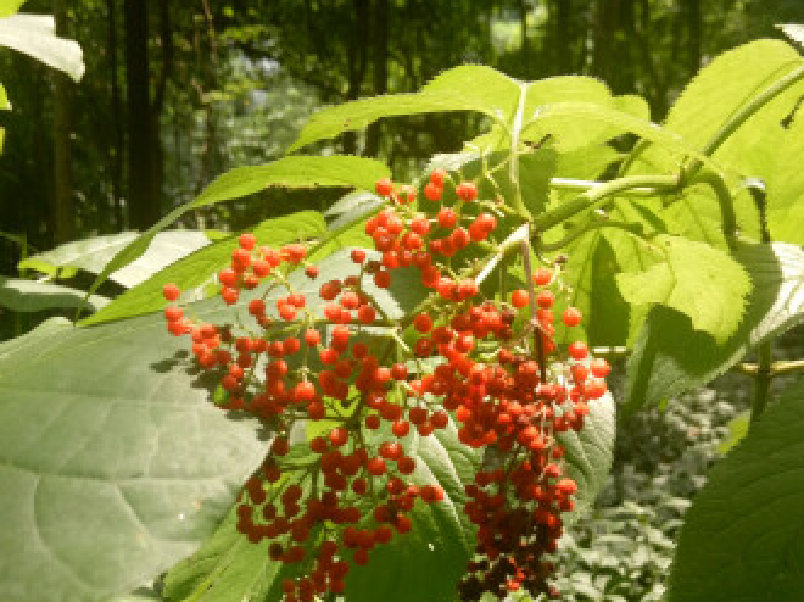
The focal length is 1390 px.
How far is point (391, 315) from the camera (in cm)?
29.4
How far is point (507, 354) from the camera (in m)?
0.303
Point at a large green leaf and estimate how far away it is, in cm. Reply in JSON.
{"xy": [257, 184], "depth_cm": 30.7}
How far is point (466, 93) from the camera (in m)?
0.336
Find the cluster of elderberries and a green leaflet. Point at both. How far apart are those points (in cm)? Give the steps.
Cluster of elderberries: pixel (398, 393), depth ~ 31.5 cm
Green leaflet: pixel (203, 266), depth ~ 30.7 cm
Gap across the image ~ 5.1 cm
Depth gap = 31.5 - 30.7 = 0.8 cm
Straight-line distance = sqrt(gap across the image**2 + depth gap**2) = sqrt(5.1**2 + 0.8**2) = 5.2 cm
